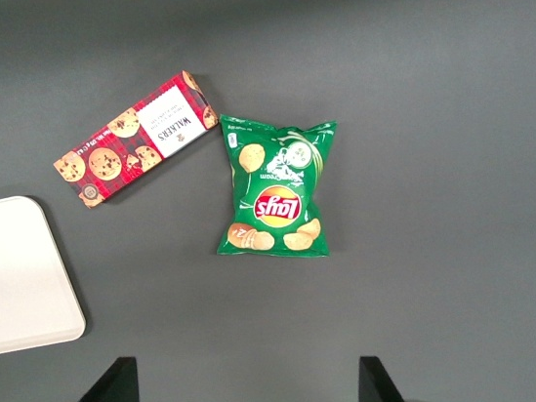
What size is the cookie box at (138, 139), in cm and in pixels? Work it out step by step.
True span ≈ 21.3 cm
Opposite edges: (72, 186), (202, 95)
Span in pixels = √((202 - 72)² + (186 - 95)²) = 159 px
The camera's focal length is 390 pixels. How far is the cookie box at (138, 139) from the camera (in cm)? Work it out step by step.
Distance from the camera = focal length · true span / span in pixels = 390 · 21.3 / 159 = 52.2 cm
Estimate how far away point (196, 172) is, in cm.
54.8
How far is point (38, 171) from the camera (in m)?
0.552
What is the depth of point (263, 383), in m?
0.647
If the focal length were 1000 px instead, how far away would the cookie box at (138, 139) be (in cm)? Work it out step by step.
Distance from the camera = focal length · true span / span in pixels = 1000 · 21.3 / 159 = 134.0 cm
